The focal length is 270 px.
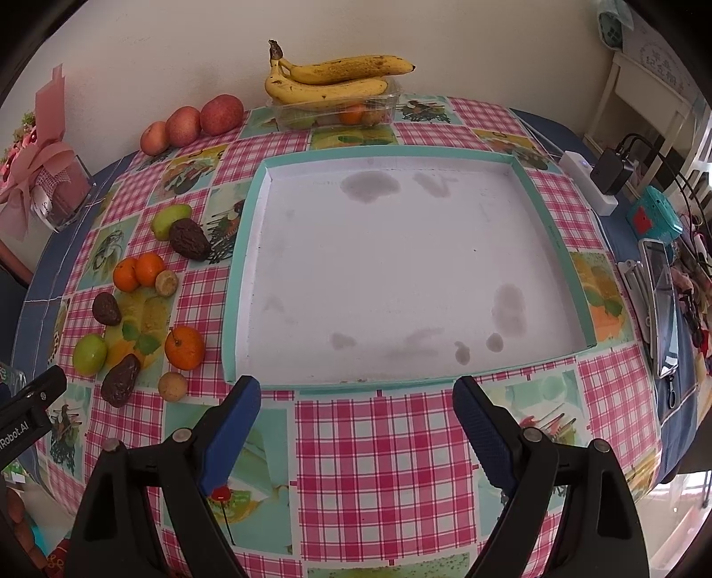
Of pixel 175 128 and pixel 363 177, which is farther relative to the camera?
pixel 175 128

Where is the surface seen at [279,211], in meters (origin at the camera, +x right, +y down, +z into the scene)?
(-0.075, -0.094, 0.255)

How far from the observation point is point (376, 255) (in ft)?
0.751

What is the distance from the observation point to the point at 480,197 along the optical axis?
0.254 m

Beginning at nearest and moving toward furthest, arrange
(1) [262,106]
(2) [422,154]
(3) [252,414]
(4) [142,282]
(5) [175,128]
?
1. (3) [252,414]
2. (4) [142,282]
3. (2) [422,154]
4. (5) [175,128]
5. (1) [262,106]

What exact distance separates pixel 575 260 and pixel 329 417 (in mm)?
293

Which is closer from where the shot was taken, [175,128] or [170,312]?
[170,312]

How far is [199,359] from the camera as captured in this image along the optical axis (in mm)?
188

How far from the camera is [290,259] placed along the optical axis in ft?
0.759

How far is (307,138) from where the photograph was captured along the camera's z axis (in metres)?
0.320

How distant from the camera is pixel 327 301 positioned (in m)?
0.214

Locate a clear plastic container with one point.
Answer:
(392, 107)

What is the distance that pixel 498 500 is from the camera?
141 millimetres

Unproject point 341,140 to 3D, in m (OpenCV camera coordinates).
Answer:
(-0.017, -0.215, 0.310)

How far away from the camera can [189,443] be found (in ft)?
0.208

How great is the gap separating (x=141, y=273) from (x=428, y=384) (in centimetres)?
28.1

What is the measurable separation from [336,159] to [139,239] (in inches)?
10.64

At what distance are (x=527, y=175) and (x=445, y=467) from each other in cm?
29.6

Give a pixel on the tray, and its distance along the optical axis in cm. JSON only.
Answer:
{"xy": [240, 249], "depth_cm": 21.2}
